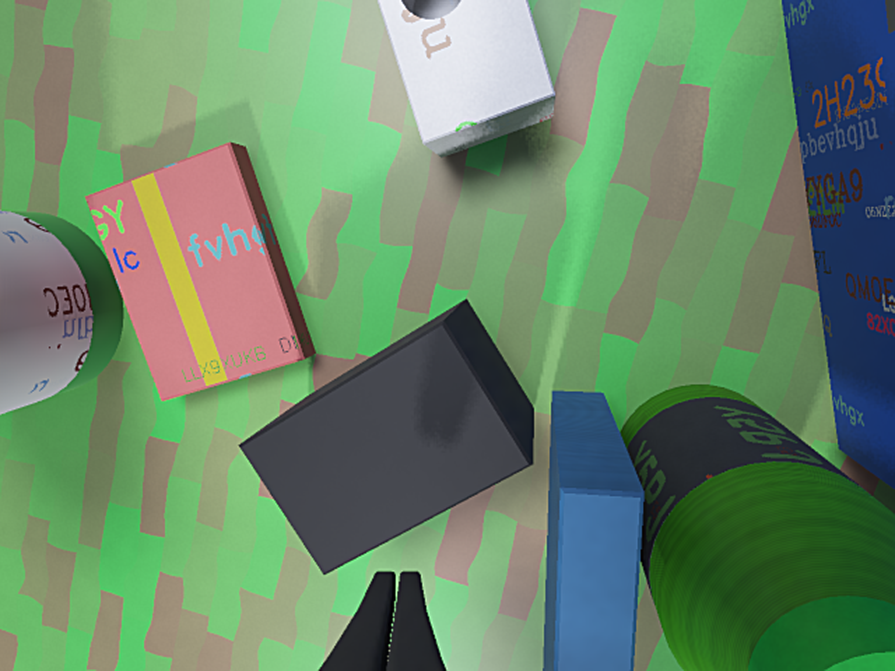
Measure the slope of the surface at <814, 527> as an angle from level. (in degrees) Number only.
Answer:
61
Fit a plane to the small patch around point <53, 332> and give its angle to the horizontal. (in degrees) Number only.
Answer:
90
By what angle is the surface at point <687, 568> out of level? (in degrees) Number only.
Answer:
61
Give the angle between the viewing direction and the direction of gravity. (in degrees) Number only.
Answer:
13
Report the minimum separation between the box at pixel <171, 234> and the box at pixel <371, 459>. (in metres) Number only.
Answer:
0.010
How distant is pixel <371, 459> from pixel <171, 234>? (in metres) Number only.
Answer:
0.098
